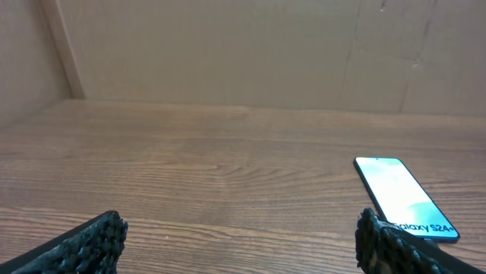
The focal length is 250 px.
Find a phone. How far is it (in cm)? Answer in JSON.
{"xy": [405, 205], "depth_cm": 32.0}
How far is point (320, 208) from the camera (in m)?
0.329
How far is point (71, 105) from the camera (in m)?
0.646
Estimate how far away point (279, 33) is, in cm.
54.4
